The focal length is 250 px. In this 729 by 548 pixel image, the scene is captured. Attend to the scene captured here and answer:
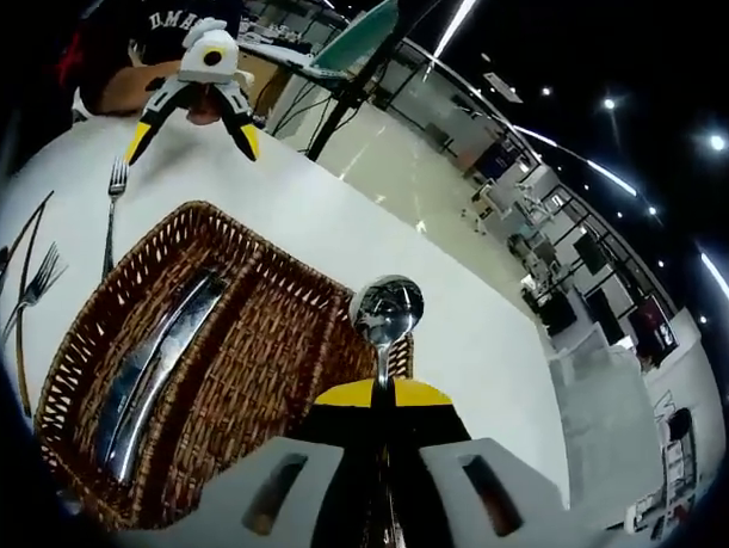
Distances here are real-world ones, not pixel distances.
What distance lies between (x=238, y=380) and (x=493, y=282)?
3230 millimetres

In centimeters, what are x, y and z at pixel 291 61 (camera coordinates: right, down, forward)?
(-15.8, -42.9, 36.2)

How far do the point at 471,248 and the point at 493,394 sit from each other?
3.075m

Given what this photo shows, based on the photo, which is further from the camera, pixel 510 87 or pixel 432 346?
pixel 510 87

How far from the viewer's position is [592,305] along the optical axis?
2947 millimetres

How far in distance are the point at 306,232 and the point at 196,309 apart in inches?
7.27

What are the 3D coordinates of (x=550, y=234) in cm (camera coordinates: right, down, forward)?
(393.3, -81.1, 425.4)

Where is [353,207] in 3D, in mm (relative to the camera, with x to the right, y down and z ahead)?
(-20, -119, 438)

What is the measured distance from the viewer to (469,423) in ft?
0.891

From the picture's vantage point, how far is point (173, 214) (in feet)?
0.531

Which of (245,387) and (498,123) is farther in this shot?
(498,123)

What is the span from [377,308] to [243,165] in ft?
1.091

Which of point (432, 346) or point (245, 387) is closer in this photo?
point (245, 387)

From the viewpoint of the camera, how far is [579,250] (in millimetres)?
2666

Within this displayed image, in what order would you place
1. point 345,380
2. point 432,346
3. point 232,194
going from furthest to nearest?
point 432,346
point 232,194
point 345,380

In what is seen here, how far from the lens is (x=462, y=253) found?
2844 millimetres

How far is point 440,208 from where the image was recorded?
3.329 metres

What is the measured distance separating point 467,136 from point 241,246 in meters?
6.081

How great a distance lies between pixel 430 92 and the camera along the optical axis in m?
4.478

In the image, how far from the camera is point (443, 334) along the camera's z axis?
1.173ft

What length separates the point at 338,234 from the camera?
0.362 metres

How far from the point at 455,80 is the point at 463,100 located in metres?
0.531

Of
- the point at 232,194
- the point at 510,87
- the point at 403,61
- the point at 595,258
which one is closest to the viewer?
the point at 232,194
